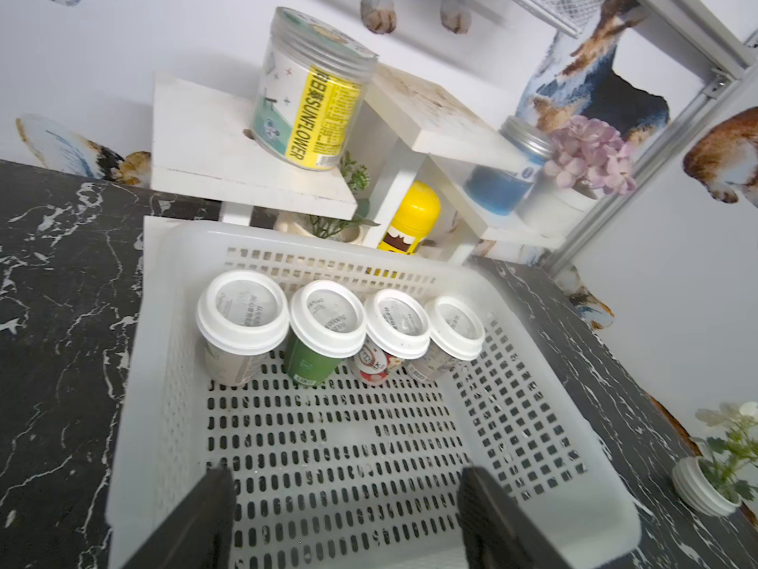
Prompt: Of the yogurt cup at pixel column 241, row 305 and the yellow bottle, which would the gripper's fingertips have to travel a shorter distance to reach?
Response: the yogurt cup

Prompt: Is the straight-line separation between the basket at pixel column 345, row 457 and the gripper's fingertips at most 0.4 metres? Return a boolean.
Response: true

